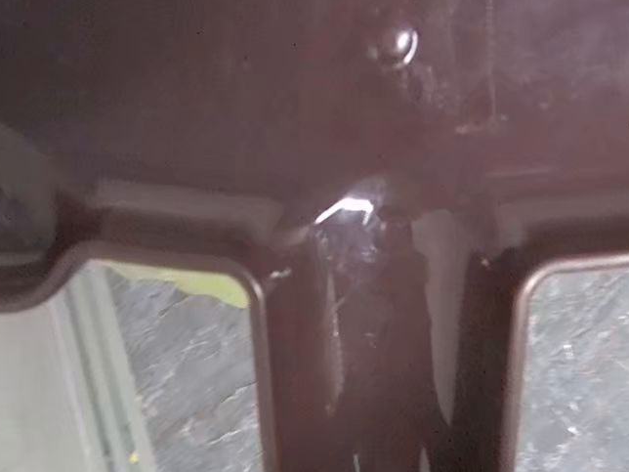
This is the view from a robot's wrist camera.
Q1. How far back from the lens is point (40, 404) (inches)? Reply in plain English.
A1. Point (40, 404) has a depth from the camera of 21.0 in.

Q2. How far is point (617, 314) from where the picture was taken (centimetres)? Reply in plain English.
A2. Point (617, 314) appears at a camera distance of 38.1 cm.

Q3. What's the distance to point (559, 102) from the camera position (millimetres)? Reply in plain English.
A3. Relative to the camera, point (559, 102) sits at a depth of 72 mm.

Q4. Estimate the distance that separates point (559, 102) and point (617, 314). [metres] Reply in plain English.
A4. In the real scene, point (559, 102) and point (617, 314) are separated by 0.352 m, point to point.

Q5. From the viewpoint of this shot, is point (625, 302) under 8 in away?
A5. Nope.

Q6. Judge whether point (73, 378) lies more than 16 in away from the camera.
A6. Yep.

